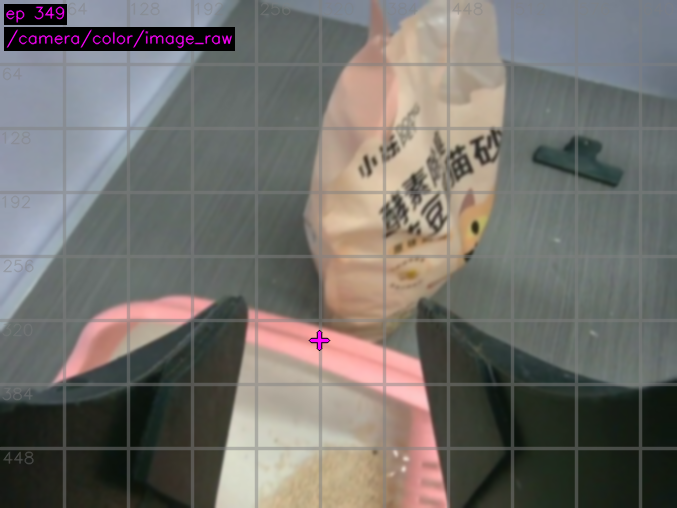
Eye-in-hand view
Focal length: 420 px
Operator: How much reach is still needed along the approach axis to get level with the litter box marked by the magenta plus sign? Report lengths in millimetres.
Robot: ~83mm
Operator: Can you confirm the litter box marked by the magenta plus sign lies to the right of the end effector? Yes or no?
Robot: no
